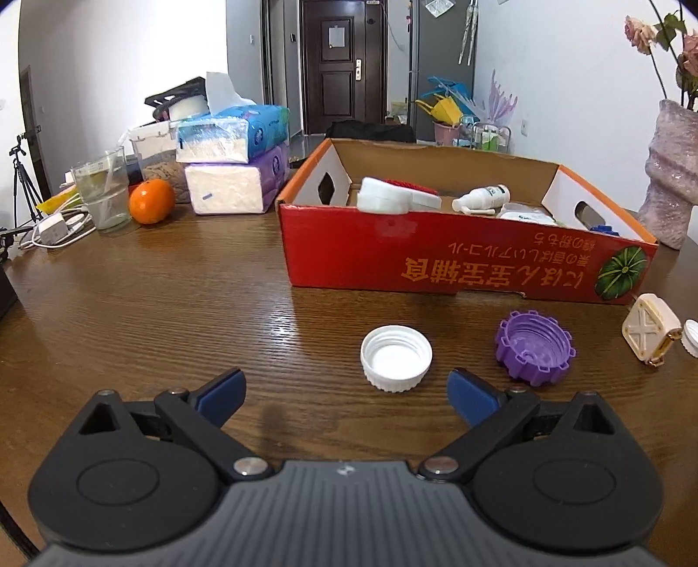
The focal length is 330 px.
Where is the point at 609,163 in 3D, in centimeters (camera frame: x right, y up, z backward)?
(88.5, 43.0, -77.5)

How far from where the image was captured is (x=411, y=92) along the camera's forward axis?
240.8 centimetres

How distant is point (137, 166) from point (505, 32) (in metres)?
2.238

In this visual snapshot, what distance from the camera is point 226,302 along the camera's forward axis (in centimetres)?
24.1

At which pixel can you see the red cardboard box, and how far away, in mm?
[458, 261], 222 mm

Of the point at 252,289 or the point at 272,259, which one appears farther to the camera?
the point at 272,259

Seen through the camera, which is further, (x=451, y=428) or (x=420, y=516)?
(x=451, y=428)

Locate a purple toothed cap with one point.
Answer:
[533, 348]

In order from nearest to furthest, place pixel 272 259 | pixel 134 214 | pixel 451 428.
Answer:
pixel 451 428 → pixel 272 259 → pixel 134 214

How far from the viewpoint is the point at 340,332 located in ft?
0.705

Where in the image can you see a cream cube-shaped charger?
(650, 333)

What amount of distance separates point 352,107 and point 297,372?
4.576 m

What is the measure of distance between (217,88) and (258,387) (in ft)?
1.099

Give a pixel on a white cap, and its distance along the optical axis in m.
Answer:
[396, 357], 0.181 m

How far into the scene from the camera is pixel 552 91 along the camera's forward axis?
106.3 centimetres

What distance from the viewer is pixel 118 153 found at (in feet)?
1.088

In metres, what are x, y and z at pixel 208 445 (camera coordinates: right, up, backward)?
(-0.032, -0.036, -0.064)

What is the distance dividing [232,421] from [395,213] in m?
0.137

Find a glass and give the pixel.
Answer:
(105, 192)

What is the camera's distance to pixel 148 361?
0.627 feet

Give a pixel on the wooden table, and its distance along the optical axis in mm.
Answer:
(153,305), 237 mm

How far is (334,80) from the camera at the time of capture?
3.760 meters

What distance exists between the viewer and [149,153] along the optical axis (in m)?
0.367
